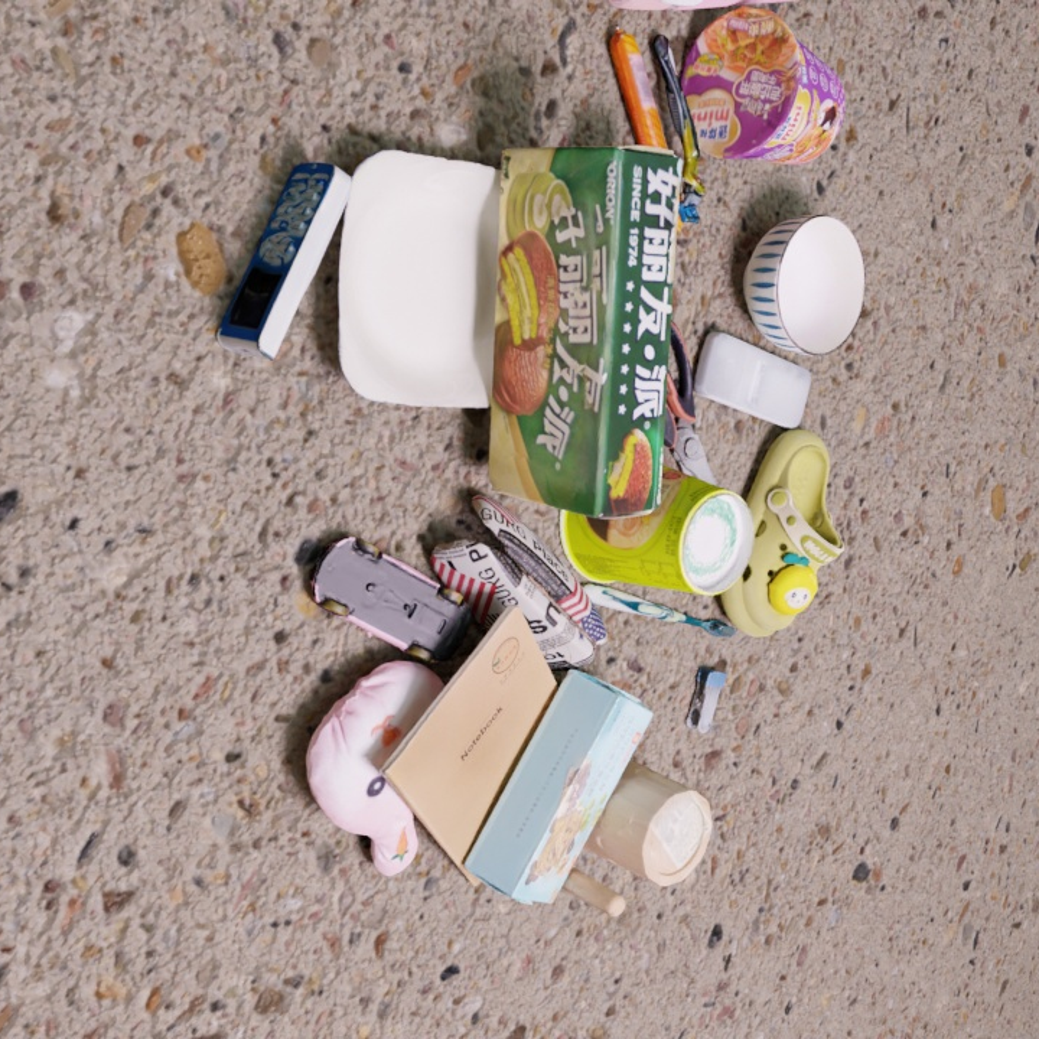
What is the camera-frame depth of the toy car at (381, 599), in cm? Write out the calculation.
Edges: (319, 562), (463, 638)
Physical size across the view: about 11.2 cm
Apparent size = sqrt((463 - 319)^2 + (638 - 562)^2) = 163 px
Focal length: about 1320 px
Distance = focal length * physical size / apparent size = 1320 * 11.2 / 163 = 90.7 cm
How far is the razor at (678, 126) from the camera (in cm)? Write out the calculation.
Edges: (663, 35), (696, 223)
Physical size across the view: about 14.6 cm
Apparent size = sqrt((696 - 663)^2 + (223 - 35)^2) = 191 px
Distance = focal length * physical size / apparent size = 1320 * 14.6 / 191 = 100.9 cm
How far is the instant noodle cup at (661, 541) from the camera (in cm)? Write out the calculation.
Edges: (560, 515), (754, 540)
Physical size across the view: about 15.1 cm
Apparent size = sqrt((754 - 560)^2 + (540 - 515)^2) = 196 px
Distance = focal length * physical size / apparent size = 1320 * 15.1 / 196 = 101.7 cm
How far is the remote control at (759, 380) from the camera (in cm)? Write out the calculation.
Edges: (696, 361), (807, 401)
Physical size across the view: about 10.2 cm
Apparent size = sqrt((807 - 696)^2 + (401 - 361)^2) = 118 px
Distance = focal length * physical size / apparent size = 1320 * 10.2 / 118 = 114.1 cm
